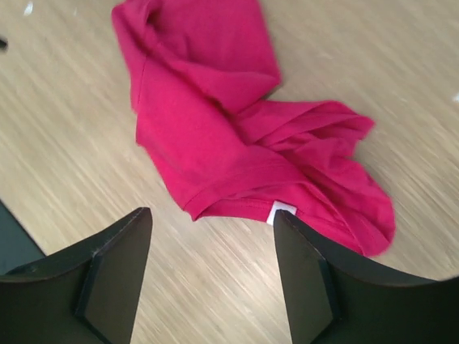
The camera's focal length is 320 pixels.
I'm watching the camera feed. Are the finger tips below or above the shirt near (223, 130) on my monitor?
below
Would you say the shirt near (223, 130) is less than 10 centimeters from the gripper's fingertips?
no
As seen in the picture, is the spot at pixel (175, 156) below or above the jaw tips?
above
